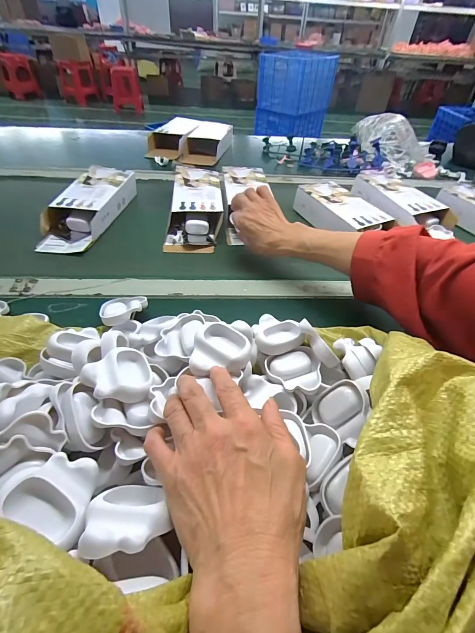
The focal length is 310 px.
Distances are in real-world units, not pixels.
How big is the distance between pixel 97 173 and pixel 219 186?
26.0cm

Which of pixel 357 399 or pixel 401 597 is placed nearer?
pixel 401 597

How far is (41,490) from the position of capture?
217mm

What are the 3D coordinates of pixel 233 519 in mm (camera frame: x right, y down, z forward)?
(-2, 118, 177)

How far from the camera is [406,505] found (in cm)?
13.6

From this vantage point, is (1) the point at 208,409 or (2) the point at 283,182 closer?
(1) the point at 208,409

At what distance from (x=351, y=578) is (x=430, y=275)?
0.314 meters

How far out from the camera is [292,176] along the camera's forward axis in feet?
2.670

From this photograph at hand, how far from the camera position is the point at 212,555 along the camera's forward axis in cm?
16.9

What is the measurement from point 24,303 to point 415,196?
75.8 cm

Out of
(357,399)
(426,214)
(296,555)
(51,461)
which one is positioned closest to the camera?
(296,555)

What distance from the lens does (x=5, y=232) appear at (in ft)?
1.931

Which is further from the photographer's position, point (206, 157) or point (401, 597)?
point (206, 157)

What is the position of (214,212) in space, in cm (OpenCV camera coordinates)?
(-4.4, -19.5, 57.5)

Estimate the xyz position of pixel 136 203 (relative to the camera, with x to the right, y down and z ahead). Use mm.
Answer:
(-232, -261, 703)

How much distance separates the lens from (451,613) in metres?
0.115

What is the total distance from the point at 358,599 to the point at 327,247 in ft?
1.249

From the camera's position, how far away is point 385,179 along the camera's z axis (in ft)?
2.339

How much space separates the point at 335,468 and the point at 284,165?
0.818 meters

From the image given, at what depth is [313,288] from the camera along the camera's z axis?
1.646 ft

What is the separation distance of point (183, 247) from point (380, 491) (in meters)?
0.500

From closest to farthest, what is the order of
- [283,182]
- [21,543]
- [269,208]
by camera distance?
[21,543], [269,208], [283,182]

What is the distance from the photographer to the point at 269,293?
1.596ft
